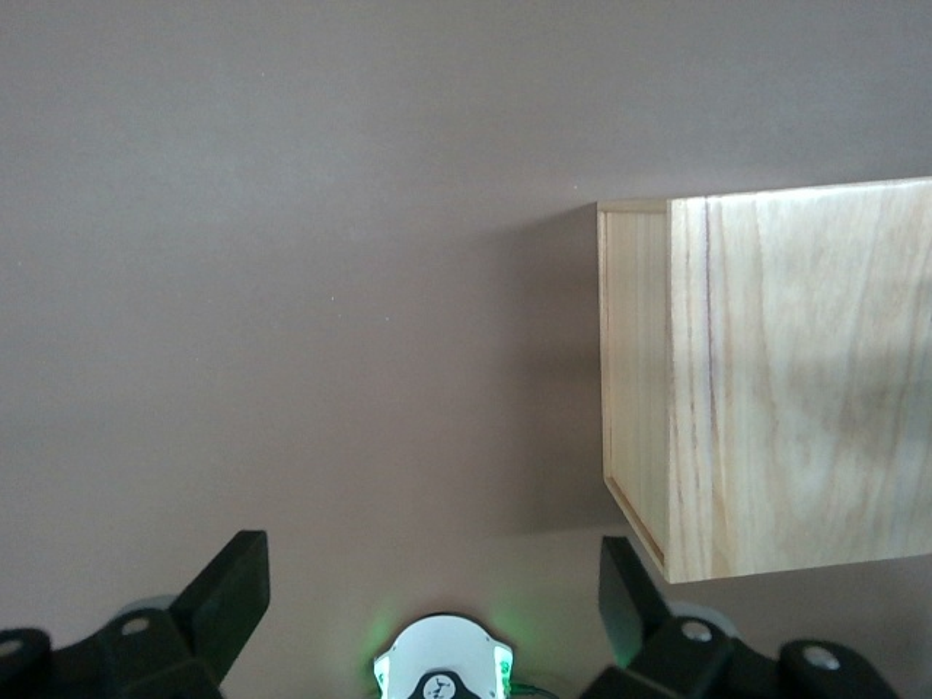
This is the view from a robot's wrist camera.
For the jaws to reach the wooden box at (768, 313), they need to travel 25.2 centimeters right, 7.0 centimeters up and 30.0 centimeters forward.
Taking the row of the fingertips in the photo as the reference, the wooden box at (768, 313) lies above it.
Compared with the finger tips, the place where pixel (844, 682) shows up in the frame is lower.
